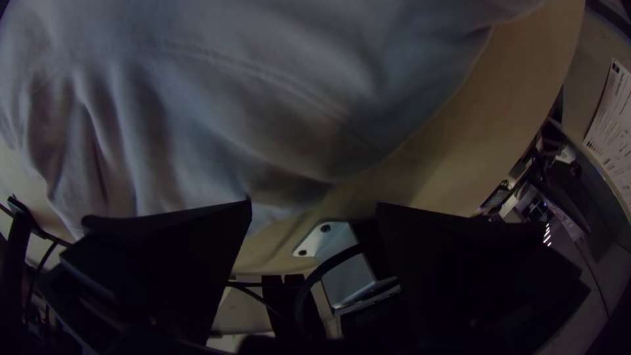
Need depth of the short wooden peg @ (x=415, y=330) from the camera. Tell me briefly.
No short wooden peg in view, so I can't say.

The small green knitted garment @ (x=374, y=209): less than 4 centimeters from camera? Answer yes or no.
I can't answer that: there isn't a small green knitted garment in the photo.

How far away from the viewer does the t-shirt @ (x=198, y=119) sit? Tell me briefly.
Approximately 8.0 centimeters.

